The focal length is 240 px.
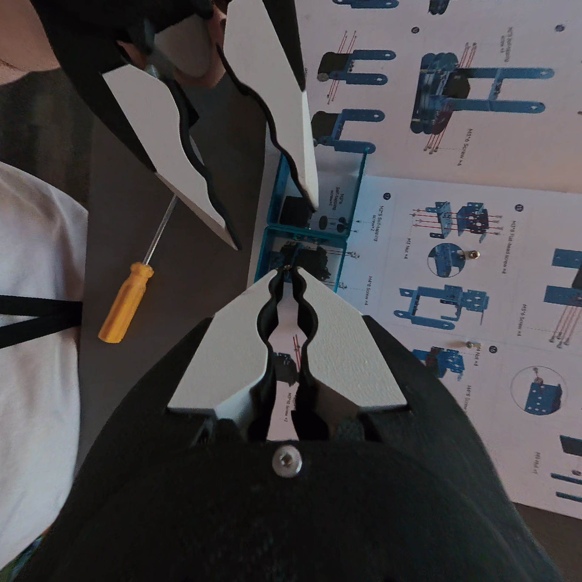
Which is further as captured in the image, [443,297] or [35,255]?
[35,255]

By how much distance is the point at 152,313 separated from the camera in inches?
8.08

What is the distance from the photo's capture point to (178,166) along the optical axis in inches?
5.11

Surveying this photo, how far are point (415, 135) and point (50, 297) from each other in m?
0.310

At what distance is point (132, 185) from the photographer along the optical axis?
207 mm

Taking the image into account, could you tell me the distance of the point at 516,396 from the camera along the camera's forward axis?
165mm

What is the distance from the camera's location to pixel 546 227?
16.2 centimetres

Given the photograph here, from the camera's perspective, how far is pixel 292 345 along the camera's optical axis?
7.41 inches

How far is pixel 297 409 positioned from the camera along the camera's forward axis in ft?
0.612

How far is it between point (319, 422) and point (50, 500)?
225 millimetres

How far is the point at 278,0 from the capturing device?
102 mm

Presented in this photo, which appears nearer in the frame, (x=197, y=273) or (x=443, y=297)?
(x=443, y=297)

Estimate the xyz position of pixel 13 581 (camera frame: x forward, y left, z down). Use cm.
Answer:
(4.0, 4.5, 4.8)

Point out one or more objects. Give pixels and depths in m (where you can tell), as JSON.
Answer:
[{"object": "brackets", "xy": [343, 252], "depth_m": 0.177}, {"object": "screw", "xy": [287, 267]}]

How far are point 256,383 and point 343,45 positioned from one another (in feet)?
0.767

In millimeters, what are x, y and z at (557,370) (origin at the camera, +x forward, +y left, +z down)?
(162, -176, 52)

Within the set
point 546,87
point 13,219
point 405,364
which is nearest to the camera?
point 405,364

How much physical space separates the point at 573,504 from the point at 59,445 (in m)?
0.369
